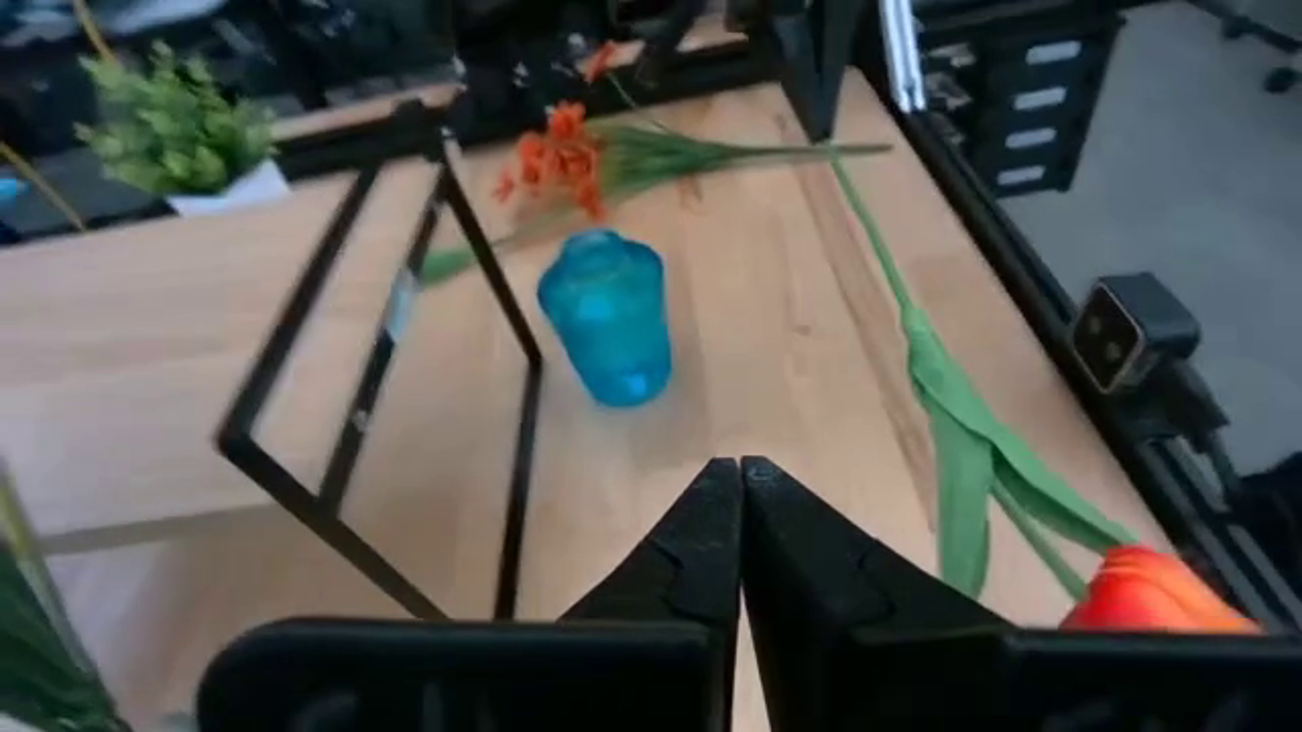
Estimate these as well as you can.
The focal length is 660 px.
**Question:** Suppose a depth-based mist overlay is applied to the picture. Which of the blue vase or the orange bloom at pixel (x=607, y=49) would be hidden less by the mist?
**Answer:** the blue vase

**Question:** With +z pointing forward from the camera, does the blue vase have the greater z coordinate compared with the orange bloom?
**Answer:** no

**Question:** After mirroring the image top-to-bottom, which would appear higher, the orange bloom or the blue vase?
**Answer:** the blue vase

